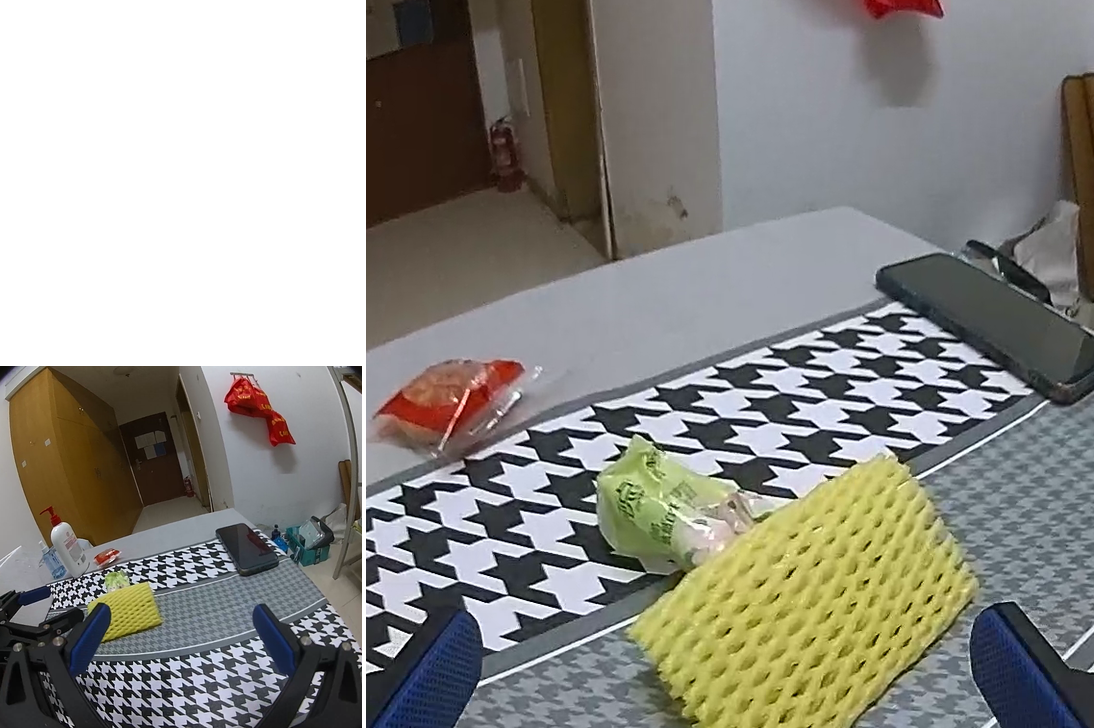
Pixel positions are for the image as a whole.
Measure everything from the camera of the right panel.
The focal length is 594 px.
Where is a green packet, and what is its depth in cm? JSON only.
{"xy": [658, 507], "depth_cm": 20.4}
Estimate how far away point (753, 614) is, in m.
0.17
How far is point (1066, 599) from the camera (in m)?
0.20
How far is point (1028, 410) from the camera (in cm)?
28.9
